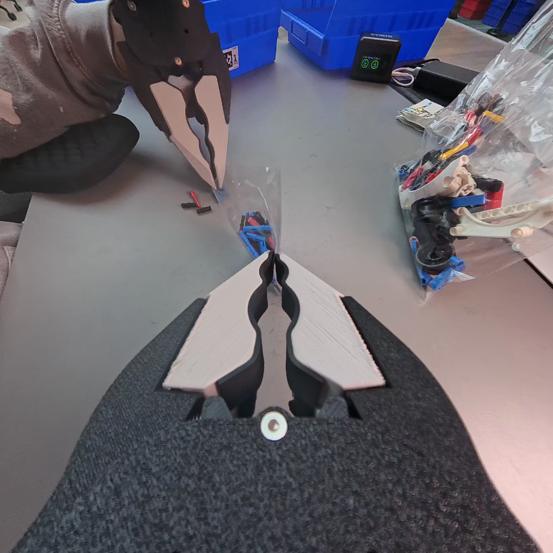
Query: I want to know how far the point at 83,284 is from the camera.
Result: around 0.208 meters
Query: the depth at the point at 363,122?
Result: around 0.374 meters
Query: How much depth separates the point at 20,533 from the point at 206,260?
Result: around 0.099 meters
